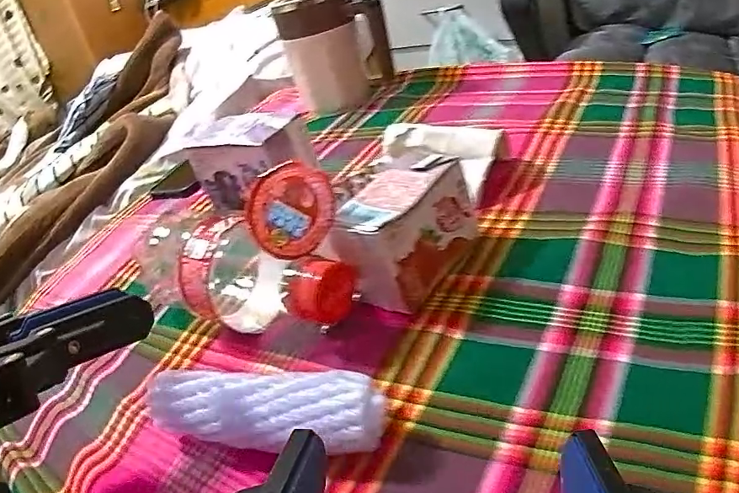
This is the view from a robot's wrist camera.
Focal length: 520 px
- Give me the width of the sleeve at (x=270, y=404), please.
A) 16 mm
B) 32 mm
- B) 32 mm
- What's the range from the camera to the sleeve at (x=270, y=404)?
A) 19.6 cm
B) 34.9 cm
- A) 19.6 cm
